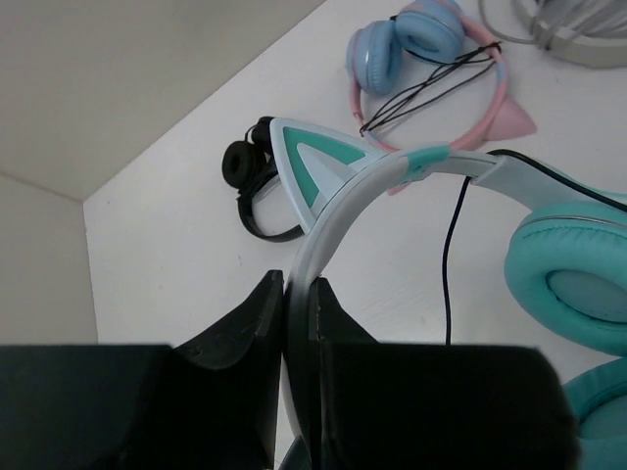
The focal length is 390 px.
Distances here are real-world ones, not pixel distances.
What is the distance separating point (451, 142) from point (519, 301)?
0.263 metres

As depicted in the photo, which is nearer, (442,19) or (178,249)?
(442,19)

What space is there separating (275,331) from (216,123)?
60.3cm

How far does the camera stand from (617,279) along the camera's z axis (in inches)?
6.37

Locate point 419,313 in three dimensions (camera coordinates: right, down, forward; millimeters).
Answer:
(114, 81, 412)

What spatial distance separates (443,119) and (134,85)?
0.477 metres

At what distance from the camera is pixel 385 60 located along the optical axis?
17.84 inches

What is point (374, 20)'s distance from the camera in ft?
1.821

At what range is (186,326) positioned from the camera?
1.821ft

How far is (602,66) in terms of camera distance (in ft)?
1.278

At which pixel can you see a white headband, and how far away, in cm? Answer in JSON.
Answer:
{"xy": [338, 210], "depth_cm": 14.5}

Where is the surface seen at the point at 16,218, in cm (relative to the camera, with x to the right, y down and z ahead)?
(-48.9, -3.3, 62.6)

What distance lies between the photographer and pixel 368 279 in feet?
1.474

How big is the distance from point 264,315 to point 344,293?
1.194 ft

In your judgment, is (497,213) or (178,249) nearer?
(497,213)

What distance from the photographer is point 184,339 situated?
1.804ft

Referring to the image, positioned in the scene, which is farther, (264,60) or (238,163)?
(264,60)

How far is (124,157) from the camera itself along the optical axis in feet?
2.354
